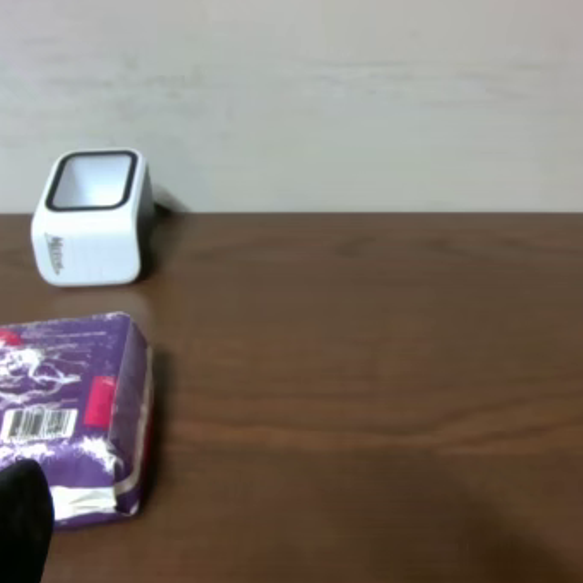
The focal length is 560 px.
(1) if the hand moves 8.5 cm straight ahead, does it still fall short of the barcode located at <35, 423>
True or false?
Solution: True.
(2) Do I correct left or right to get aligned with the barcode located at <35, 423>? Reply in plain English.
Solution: The lateral correction needed for the barcode located at <35, 423> is to the left.
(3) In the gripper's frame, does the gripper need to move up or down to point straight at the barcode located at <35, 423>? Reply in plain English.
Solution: To aim directly at the barcode located at <35, 423>, the end effector must shift, in its own frame, down.
